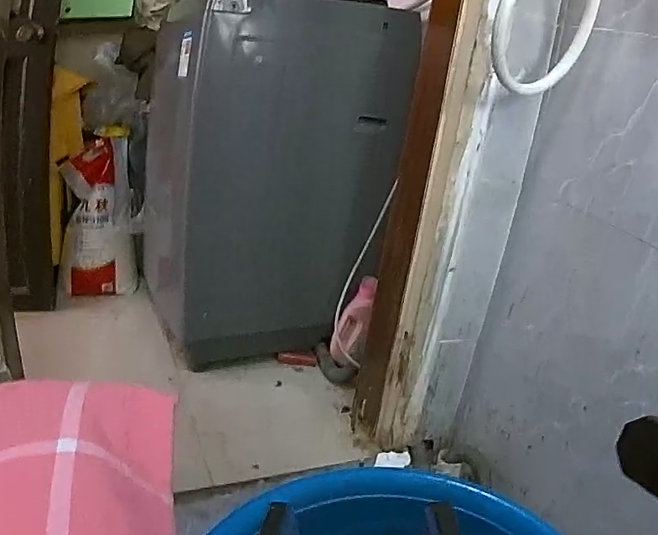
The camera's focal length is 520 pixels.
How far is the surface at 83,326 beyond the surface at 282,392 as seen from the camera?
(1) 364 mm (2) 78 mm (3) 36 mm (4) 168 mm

(4)

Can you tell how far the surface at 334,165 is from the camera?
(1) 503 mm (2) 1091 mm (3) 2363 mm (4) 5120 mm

(2)

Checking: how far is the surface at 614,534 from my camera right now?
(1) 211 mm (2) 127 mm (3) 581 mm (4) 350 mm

(3)

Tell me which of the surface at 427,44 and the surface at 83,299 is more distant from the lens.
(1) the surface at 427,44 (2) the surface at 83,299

(2)

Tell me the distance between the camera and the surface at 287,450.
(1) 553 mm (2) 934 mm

(2)

